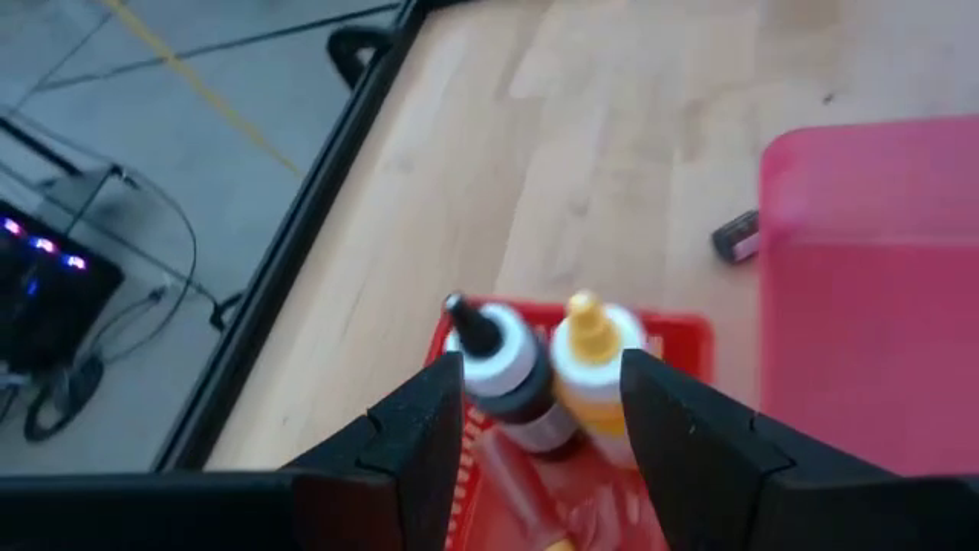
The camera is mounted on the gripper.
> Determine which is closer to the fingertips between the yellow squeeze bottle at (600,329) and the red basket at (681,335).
The yellow squeeze bottle is the closer one.
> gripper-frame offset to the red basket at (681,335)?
Move 59 millimetres right, 27 millimetres down and 70 millimetres forward.
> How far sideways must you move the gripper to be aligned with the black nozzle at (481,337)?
That's 14 millimetres left.
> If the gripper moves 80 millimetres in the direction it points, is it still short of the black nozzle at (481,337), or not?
no
